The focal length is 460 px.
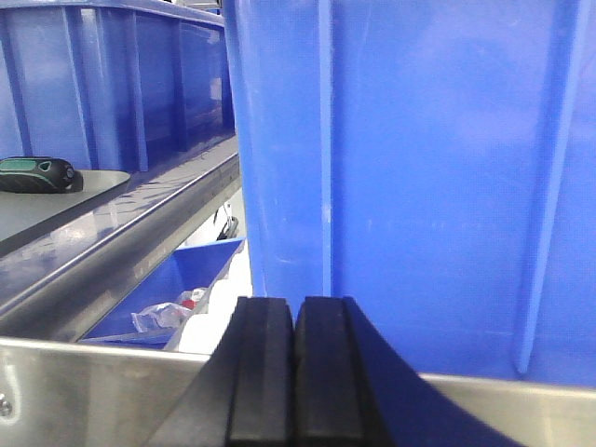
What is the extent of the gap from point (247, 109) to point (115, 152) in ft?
0.910

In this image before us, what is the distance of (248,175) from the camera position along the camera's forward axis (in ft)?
0.631

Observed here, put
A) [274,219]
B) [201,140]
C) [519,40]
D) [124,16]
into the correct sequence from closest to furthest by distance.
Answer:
[519,40]
[274,219]
[124,16]
[201,140]

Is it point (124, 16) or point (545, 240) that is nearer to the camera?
point (545, 240)

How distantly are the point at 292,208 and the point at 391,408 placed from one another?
0.121 m

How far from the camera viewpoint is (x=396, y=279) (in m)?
0.186

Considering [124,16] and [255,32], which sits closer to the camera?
[255,32]

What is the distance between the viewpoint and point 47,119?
1.367 feet

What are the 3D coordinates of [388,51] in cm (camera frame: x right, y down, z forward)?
(3.0, -5.1, 15.3)

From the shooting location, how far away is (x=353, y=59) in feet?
0.516

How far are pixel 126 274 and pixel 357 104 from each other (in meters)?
0.232

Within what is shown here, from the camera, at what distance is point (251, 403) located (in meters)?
0.075

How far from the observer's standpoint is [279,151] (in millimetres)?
179

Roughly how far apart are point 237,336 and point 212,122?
0.589 metres

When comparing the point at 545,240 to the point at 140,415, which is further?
the point at 140,415

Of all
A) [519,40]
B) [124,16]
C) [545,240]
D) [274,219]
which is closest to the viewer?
[519,40]

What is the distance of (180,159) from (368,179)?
1.284 ft

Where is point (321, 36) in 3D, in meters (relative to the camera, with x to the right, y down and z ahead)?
(0.008, -0.057, 0.156)

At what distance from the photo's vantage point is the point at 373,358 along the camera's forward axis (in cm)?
8.5

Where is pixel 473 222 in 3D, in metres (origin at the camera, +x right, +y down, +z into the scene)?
(0.064, 0.005, 0.169)

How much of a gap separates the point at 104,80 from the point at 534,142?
0.354 meters

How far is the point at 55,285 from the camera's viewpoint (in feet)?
0.860

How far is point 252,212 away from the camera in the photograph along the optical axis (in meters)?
0.199
